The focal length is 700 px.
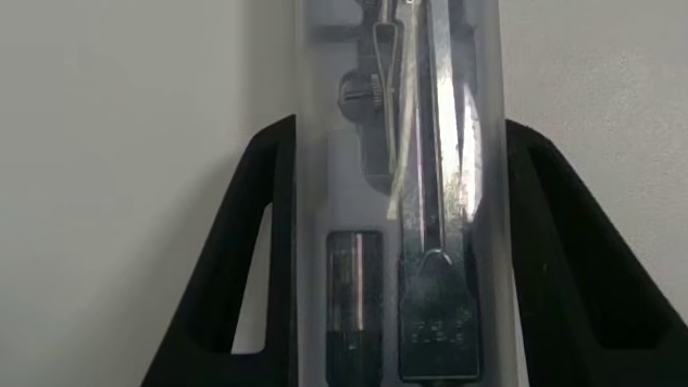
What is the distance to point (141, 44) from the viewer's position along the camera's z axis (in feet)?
0.48

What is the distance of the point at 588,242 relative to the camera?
9.9 centimetres

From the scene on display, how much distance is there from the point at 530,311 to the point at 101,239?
0.09 m

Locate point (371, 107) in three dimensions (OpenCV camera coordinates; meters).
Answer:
(0.004, -0.014, 0.114)

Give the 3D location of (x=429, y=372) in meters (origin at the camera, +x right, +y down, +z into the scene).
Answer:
(0.013, 0.027, 0.108)

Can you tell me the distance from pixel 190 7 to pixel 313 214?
0.06 meters

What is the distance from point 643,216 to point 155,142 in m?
0.10

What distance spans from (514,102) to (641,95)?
2.7cm

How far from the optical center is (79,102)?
145 millimetres

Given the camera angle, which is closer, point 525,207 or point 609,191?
point 525,207

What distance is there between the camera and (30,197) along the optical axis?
142mm

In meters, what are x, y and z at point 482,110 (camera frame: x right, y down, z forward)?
(0.023, -0.014, 0.116)

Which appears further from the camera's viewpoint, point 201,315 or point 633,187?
point 633,187

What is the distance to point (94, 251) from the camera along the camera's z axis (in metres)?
0.14

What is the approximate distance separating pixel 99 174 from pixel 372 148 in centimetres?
6.2

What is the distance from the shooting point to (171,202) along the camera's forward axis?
142 millimetres

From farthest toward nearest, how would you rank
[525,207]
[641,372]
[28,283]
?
[28,283]
[525,207]
[641,372]

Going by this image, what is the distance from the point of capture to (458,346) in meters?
0.11

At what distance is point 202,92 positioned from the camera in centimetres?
14.6

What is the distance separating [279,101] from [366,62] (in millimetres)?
35

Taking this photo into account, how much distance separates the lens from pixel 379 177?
113 millimetres

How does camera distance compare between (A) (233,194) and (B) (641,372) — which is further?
(A) (233,194)

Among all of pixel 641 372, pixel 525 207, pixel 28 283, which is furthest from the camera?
pixel 28 283
